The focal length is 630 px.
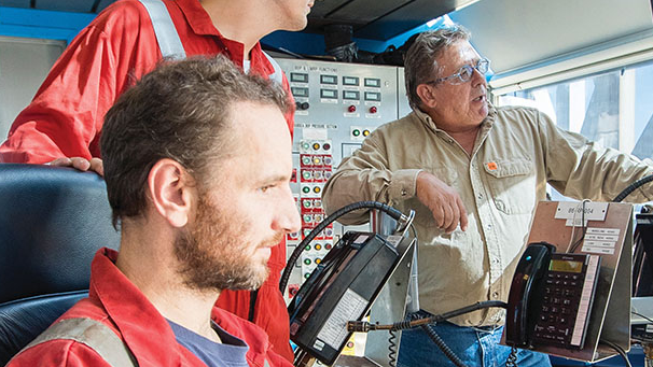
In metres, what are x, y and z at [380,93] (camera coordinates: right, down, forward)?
(0.38, -0.61, 4.29)

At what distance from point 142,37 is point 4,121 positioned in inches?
126

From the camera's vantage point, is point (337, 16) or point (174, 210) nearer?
point (174, 210)

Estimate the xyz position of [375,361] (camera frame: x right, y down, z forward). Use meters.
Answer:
(0.11, 0.40, 1.41)

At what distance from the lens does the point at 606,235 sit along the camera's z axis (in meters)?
1.10

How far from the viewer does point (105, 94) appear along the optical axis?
5.08 feet

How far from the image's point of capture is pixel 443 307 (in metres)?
1.81

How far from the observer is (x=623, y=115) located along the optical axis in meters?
3.57

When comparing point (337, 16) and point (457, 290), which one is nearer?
point (457, 290)

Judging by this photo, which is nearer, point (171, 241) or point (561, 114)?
point (171, 241)

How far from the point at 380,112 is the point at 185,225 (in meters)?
3.45

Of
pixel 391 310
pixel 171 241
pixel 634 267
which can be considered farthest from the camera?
pixel 391 310

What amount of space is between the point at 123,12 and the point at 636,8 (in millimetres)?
2460

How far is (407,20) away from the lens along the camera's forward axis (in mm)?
4535

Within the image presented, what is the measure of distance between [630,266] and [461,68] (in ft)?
3.29

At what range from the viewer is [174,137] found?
0.94m

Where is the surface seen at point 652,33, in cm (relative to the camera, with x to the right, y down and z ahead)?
(158, -73, 291)

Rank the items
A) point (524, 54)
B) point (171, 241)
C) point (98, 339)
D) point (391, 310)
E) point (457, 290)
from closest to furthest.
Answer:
point (98, 339)
point (171, 241)
point (391, 310)
point (457, 290)
point (524, 54)

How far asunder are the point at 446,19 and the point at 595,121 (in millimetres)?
1339

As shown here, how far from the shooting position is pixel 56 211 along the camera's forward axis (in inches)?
41.5

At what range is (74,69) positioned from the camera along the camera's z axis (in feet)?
4.99

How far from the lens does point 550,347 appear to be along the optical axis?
112cm

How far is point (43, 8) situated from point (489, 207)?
3.58 metres
